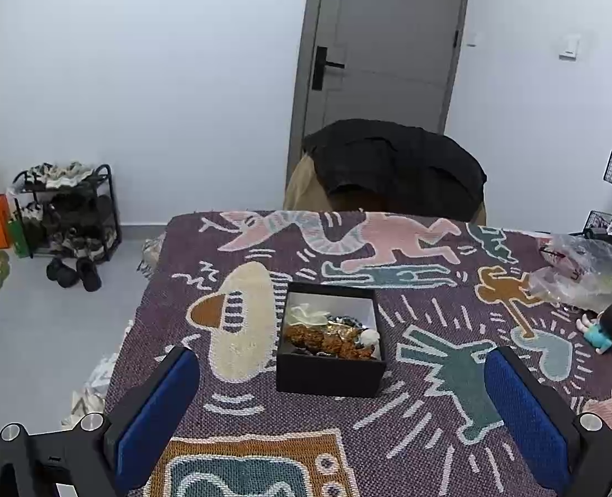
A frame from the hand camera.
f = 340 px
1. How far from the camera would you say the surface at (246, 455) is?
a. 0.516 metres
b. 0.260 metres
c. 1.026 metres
b. 0.260 metres
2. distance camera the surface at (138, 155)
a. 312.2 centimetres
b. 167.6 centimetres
b. 167.6 centimetres
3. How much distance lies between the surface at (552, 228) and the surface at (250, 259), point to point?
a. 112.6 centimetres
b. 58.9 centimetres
a. 112.6 centimetres
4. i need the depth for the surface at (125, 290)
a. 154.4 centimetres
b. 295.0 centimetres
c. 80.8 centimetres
a. 154.4 centimetres
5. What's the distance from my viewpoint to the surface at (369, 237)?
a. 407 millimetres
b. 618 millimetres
b. 618 millimetres
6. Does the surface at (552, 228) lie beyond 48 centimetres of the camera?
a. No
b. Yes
b. Yes
